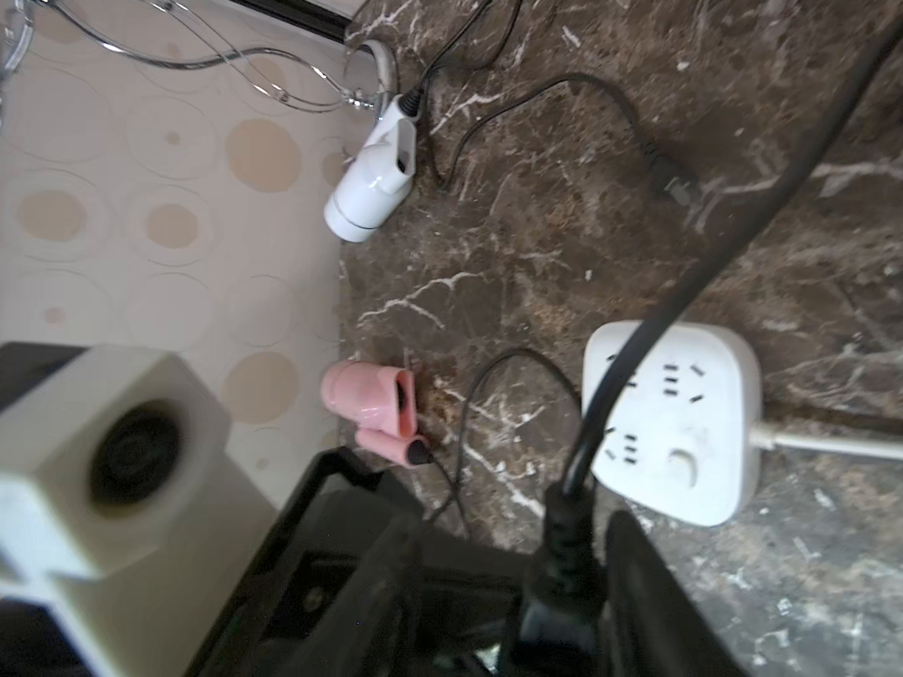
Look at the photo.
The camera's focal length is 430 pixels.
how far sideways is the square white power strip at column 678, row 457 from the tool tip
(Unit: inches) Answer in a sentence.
For the fingers to line up with the square white power strip at column 678, row 457, the hand should shift 3.4 in right.
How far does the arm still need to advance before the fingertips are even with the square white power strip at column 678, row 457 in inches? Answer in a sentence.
The along-axis distance from the fingertips to the square white power strip at column 678, row 457 works out to 4.1 in.
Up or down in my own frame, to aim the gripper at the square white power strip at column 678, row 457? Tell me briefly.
You'd move down.
